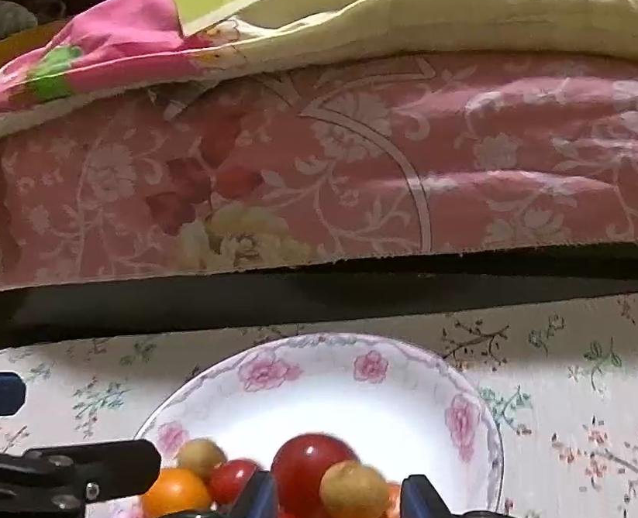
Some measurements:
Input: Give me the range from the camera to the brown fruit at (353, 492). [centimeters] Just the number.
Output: 20.4
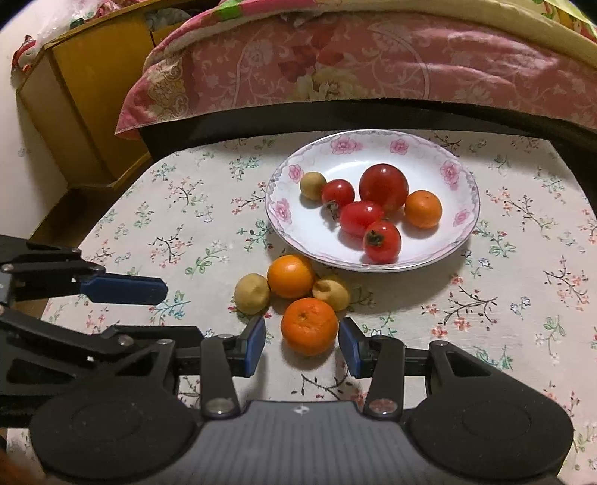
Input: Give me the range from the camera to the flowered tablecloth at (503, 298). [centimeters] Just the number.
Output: 16.8
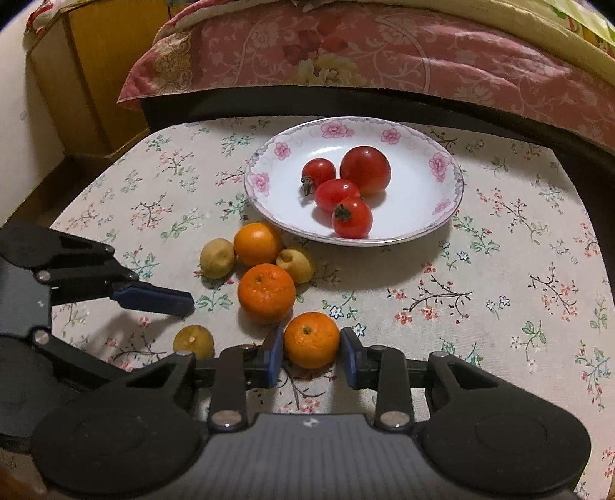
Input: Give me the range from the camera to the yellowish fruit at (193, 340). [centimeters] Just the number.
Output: 15.5
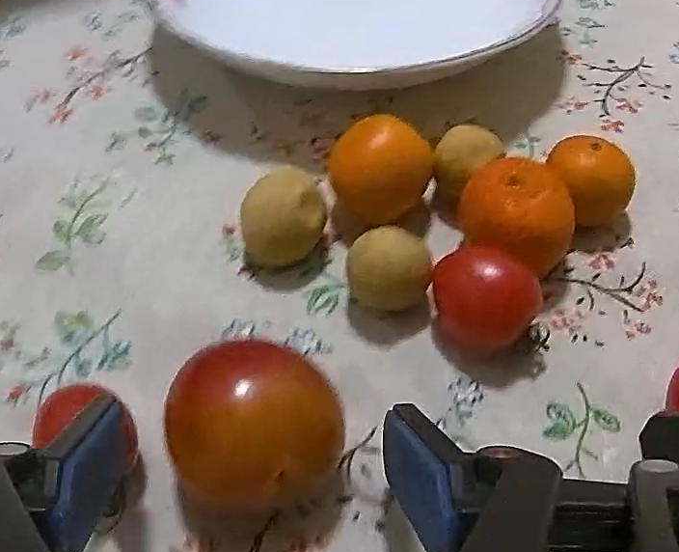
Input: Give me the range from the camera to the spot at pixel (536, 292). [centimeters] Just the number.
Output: 19.8
